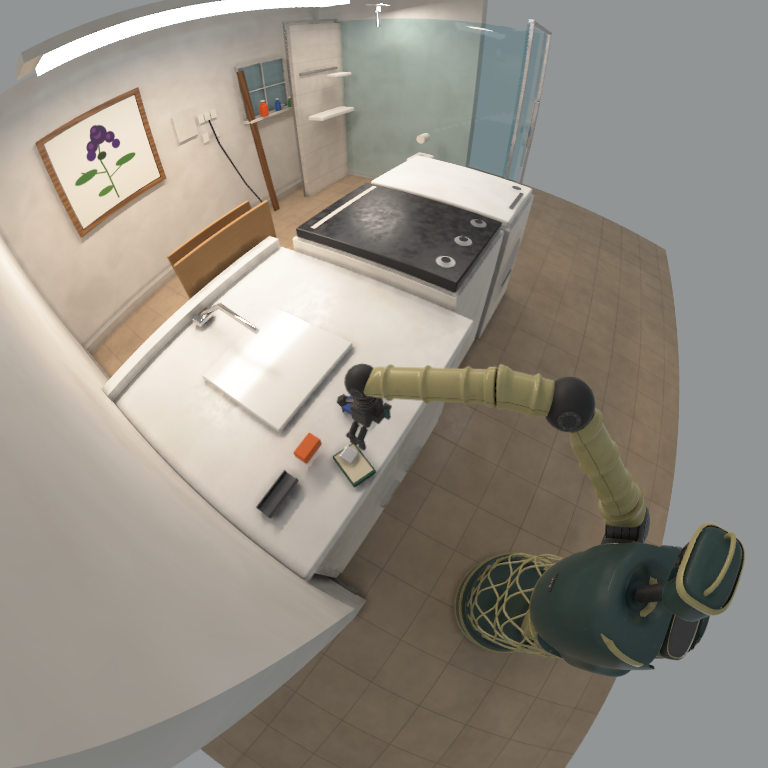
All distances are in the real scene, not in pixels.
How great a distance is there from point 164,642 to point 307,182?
4.649 m

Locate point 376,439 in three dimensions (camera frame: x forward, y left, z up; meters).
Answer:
(1.191, 0.026, -0.191)

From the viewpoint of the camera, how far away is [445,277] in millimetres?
1454

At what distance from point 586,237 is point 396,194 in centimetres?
312.2

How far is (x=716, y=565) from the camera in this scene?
1.137 ft

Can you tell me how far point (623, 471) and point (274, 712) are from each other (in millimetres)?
2054

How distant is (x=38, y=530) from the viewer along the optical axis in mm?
128

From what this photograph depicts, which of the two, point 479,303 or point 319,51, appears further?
point 319,51

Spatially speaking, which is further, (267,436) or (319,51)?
(319,51)

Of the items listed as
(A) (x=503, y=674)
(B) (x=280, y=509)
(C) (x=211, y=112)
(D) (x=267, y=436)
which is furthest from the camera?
(C) (x=211, y=112)

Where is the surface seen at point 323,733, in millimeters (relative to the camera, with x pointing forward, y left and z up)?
(1178, 326, -1885)

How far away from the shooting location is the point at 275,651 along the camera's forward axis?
26.0 centimetres

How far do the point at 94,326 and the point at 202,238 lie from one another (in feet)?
7.003

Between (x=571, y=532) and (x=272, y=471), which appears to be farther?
(x=571, y=532)

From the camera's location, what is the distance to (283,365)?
4.381ft

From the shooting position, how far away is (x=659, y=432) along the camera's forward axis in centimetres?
216.0

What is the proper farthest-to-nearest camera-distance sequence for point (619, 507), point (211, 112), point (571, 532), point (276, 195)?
point (276, 195) > point (211, 112) > point (571, 532) > point (619, 507)

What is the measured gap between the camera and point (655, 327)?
279.8cm

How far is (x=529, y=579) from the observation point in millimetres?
1491

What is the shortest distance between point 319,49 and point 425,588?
16.769 ft

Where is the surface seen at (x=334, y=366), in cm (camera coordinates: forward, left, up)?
(134.4, 19.2, 6.8)

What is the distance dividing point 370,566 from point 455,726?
43.44 inches

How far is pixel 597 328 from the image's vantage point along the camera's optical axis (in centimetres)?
275.0
